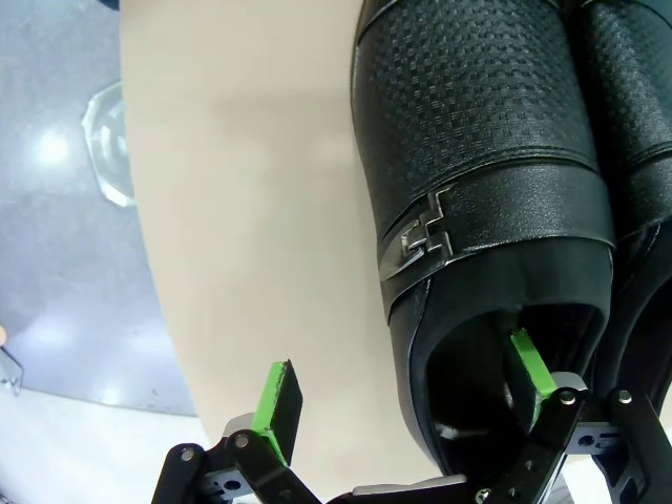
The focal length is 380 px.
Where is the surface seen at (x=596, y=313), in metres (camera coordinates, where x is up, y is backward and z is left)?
(-0.017, -0.099, -0.081)

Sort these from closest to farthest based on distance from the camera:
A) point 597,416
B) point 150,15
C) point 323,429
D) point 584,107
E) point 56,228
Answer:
1. point 597,416
2. point 584,107
3. point 150,15
4. point 323,429
5. point 56,228

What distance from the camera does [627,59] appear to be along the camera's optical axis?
0.104m

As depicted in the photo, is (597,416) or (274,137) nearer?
(597,416)

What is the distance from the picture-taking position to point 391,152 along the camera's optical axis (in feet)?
0.418

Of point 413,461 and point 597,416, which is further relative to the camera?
point 413,461

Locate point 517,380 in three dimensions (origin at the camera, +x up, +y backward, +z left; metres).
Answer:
(-0.041, -0.114, -0.060)

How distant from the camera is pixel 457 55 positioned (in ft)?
0.348

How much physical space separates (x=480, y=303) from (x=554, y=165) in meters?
0.045

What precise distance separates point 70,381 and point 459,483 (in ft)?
6.486

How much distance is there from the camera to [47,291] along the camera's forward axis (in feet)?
4.128

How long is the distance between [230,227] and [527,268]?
145mm

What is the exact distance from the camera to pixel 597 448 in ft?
0.266

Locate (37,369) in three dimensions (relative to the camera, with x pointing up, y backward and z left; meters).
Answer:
(-0.562, -1.444, 1.520)

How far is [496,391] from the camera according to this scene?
134 mm

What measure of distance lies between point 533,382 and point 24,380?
7.670 feet

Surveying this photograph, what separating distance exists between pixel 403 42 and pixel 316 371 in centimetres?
18.1

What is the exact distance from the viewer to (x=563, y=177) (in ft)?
0.305

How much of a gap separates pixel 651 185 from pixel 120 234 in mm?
1351

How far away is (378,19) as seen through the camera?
12.3cm

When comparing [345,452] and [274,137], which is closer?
[274,137]

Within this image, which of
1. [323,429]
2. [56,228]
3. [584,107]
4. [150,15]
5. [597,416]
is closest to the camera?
[597,416]

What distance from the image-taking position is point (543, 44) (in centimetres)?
10.2
